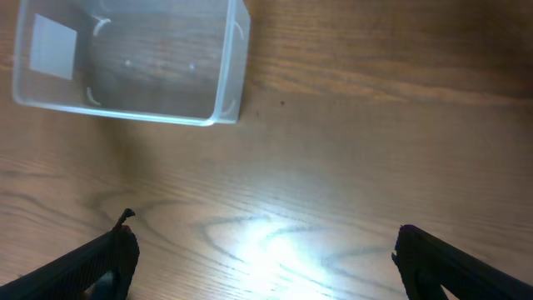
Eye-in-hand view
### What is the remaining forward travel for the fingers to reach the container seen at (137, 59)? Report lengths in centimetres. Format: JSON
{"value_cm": 38.9}

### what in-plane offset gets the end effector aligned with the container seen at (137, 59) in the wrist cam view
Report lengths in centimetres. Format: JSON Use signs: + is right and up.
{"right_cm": -21.0, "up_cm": 2.1}

